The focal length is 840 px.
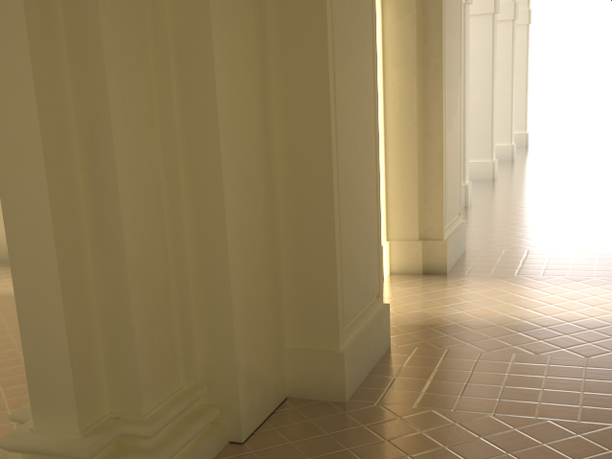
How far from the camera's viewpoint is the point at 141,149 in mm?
5290

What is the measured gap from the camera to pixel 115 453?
520 centimetres

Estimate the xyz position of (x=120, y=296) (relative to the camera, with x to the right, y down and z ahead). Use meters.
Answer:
(-1.16, 0.42, 5.17)

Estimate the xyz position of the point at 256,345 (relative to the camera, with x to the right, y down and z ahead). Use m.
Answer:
(-0.37, 0.86, 6.20)

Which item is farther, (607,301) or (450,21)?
(450,21)

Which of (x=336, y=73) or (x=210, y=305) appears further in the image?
(x=336, y=73)

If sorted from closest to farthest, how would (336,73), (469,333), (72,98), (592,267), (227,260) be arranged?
(72,98) → (227,260) → (336,73) → (469,333) → (592,267)

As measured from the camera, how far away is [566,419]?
20.3 ft

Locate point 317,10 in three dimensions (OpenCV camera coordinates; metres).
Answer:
(0.07, -1.56, 6.25)

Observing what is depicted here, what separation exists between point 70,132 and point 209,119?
3.20 ft

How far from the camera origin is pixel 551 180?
18836mm

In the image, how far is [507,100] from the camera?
22.8 meters

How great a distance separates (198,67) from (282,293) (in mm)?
2005

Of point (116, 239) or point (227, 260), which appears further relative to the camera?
point (227, 260)

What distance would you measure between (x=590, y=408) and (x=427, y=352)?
1788 mm

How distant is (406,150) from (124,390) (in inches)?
246

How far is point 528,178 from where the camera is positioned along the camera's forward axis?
1936 centimetres

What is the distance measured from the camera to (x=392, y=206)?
10887mm

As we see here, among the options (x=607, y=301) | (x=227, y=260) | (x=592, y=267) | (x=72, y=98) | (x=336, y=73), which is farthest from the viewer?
(x=592, y=267)

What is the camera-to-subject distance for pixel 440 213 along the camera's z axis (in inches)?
425

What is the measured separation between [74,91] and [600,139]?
24.9 metres

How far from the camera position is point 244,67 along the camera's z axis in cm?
597

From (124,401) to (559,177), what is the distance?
15.6m
